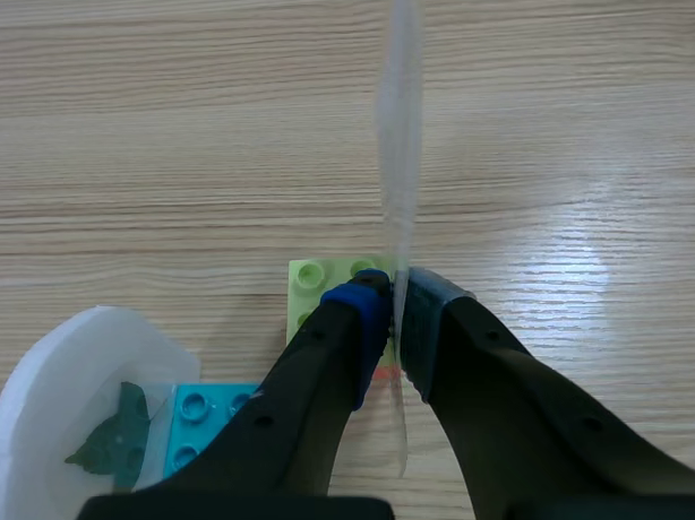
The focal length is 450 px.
1. Depth-wise, which is further back, the spot at pixel [140, 457] or the spot at pixel [58, 256]?
Farther: the spot at pixel [58, 256]
2. Compare the spot at pixel [327, 91] with the spot at pixel [22, 292]: which one is closer to the camera?
Closer: the spot at pixel [22, 292]
3. Looking at this photo, what's the depth of the spot at pixel [165, 259]?
Approximately 19.5 cm.
4. What's the depth of the spot at pixel [106, 230] in this frame?
Roughly 20.6 cm from the viewpoint.
5. Please compute the straight-line distance between the spot at pixel [306, 105] and the spot at pixel [106, 230].
About 11.2 cm, straight-line.
6. Please compute the straight-line distance between the spot at pixel [327, 91] and the spot at pixel [140, 457].
Around 18.3 cm, point to point.
7. Guess how far the spot at pixel [306, 105] is from the lens.
The camera is 22.5 cm from the spot at pixel [306, 105].
